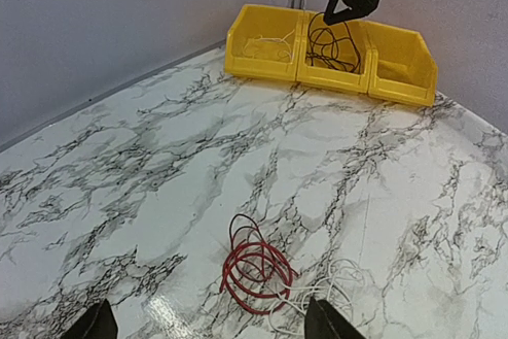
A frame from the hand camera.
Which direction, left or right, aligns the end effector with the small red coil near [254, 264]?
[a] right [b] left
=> a
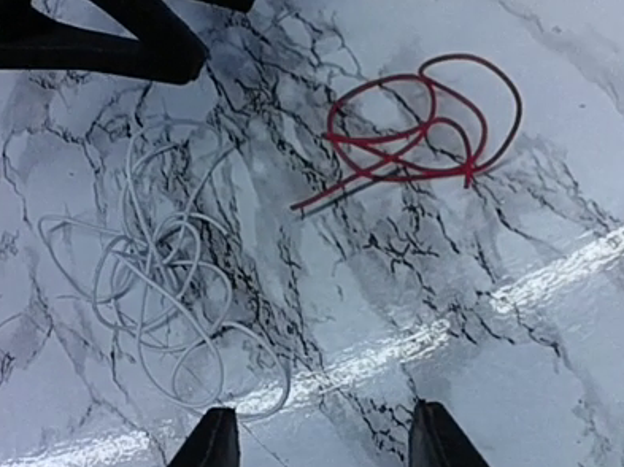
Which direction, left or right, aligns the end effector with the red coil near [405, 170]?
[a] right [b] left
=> a
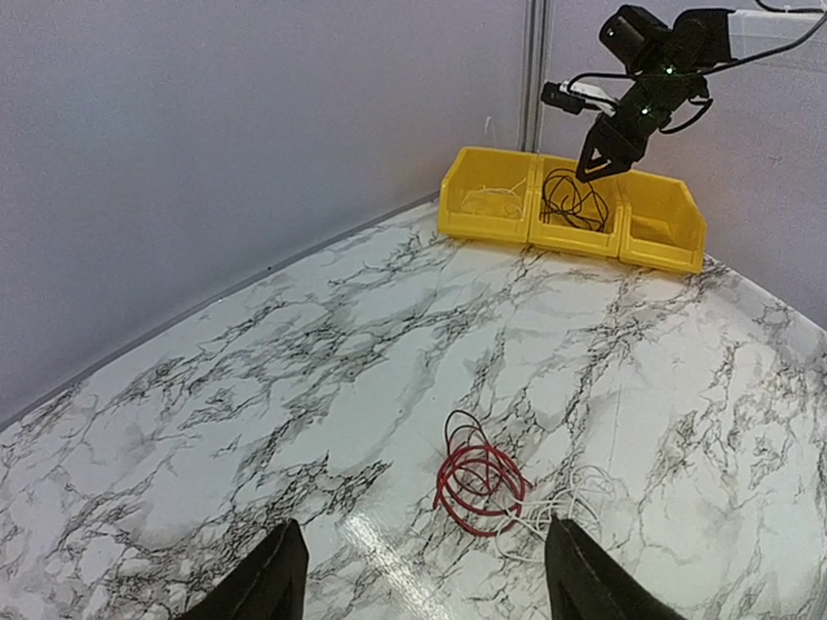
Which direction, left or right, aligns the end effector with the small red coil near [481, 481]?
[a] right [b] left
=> a
